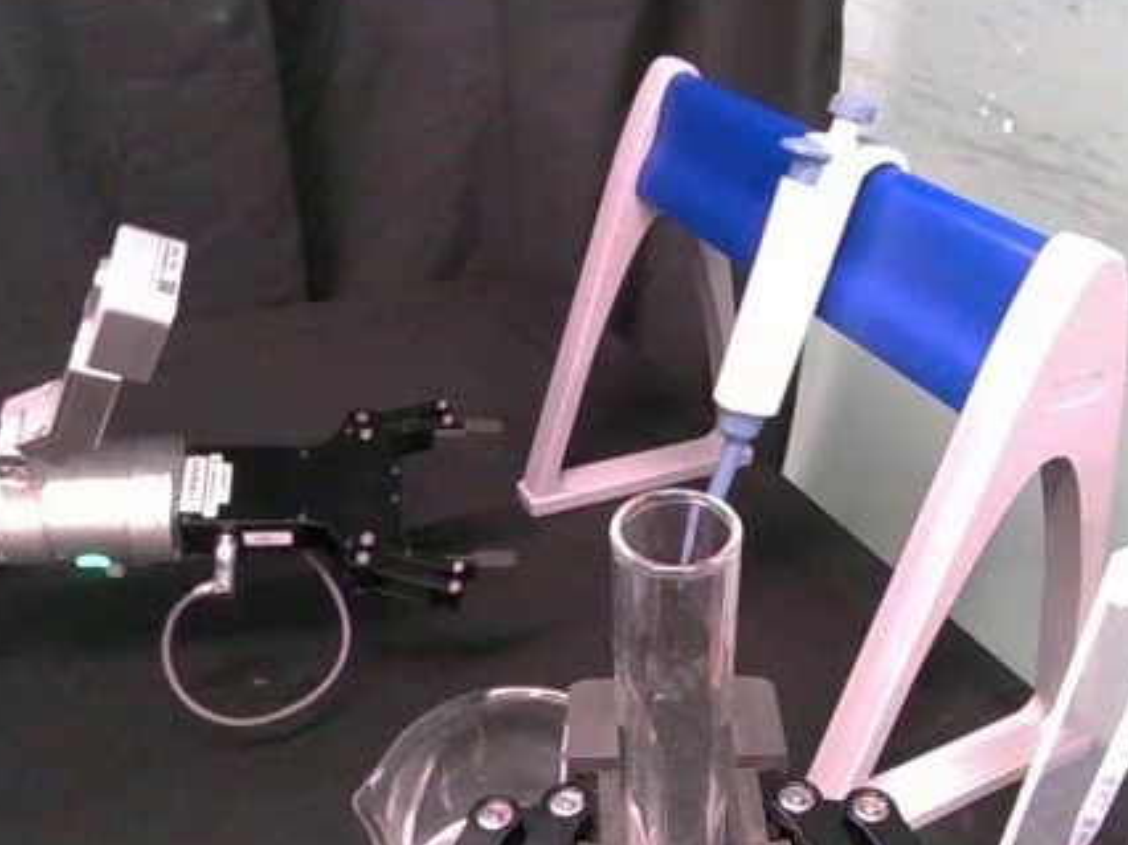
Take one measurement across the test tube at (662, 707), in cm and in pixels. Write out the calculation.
Real span ≈ 1.5 cm
Edges: (615, 707), (729, 707)
Span in the image = 729 − 615 = 114 px
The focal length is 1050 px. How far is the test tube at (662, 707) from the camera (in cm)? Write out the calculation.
Depth = focal length × real span / span in the image = 1050 × 1.5 / 114 = 13.8 cm
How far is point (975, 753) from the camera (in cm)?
49.1
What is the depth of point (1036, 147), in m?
0.806
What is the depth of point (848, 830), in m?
0.135
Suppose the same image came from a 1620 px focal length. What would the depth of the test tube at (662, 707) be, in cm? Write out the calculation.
Depth = focal length × real span / span in the image = 1620 × 1.5 / 114 = 21.3 cm
